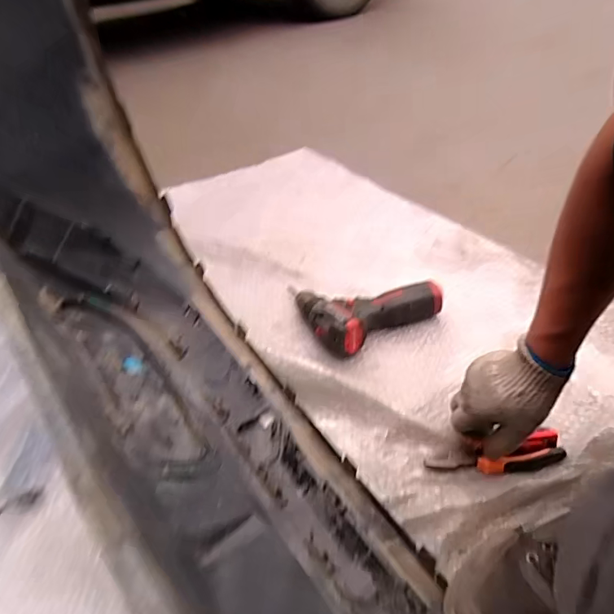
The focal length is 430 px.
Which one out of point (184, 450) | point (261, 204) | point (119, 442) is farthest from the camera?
point (261, 204)

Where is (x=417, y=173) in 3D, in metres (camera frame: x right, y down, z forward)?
(0.314, -0.379, 1.225)

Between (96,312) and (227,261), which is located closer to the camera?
(96,312)

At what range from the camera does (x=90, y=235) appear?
1.820 ft

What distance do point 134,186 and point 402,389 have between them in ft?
1.510

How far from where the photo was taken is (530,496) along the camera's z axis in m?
0.459

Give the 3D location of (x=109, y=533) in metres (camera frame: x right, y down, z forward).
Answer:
(-0.120, 0.137, 0.261)

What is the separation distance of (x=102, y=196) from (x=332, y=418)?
41.6 cm

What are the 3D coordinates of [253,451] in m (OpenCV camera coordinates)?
(-0.063, 0.170, 0.506)

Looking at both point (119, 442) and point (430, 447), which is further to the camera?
point (430, 447)

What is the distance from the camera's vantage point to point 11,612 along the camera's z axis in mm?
429

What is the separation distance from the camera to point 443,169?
46.57 inches

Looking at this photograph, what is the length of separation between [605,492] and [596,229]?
0.268 meters

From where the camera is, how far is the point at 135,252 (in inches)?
23.25

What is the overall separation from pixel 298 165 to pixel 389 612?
0.956 metres

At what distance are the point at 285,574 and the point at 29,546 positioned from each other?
293mm

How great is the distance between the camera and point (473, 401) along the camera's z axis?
1.528 ft

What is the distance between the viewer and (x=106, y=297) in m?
0.567

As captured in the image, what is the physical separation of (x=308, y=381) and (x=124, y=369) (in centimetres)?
22.6

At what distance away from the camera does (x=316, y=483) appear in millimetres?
470

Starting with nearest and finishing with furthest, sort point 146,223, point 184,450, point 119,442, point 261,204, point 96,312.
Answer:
point 119,442, point 184,450, point 96,312, point 146,223, point 261,204

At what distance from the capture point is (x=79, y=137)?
0.541 metres
